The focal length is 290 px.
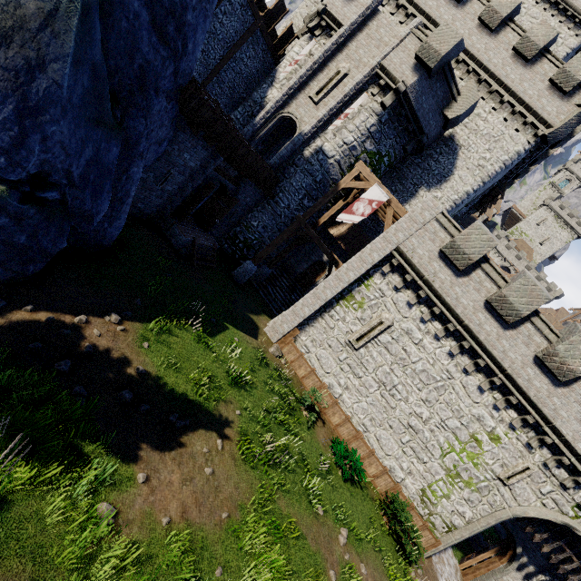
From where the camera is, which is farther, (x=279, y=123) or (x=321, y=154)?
(x=279, y=123)

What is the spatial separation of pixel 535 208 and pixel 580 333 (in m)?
78.5

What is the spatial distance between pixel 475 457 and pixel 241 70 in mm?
25281

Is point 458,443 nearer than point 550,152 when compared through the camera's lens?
Yes

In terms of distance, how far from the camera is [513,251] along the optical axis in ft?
212

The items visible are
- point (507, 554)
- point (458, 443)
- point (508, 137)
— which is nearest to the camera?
point (458, 443)

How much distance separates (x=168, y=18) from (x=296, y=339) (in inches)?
534

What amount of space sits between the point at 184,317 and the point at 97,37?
773 cm

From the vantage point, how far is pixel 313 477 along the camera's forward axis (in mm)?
11219

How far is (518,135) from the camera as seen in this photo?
60.0 feet

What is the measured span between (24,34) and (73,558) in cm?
867

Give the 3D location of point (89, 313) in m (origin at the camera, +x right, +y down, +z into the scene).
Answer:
(-5.36, 0.62, 7.74)

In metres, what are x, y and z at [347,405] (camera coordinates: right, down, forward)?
(3.00, 6.08, 15.38)

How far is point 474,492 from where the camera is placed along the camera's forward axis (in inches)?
537

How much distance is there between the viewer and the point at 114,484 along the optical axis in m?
5.81

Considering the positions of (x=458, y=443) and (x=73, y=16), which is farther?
(x=458, y=443)

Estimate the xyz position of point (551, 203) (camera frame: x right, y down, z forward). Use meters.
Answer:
(60.03, -19.94, 66.81)

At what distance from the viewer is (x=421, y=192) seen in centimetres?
1992

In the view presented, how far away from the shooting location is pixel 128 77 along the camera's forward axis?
7.61 metres

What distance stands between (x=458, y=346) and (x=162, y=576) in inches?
534

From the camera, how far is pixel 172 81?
899cm

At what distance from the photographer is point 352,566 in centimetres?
972

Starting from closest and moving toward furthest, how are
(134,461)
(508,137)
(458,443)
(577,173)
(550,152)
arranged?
(134,461), (458,443), (508,137), (550,152), (577,173)
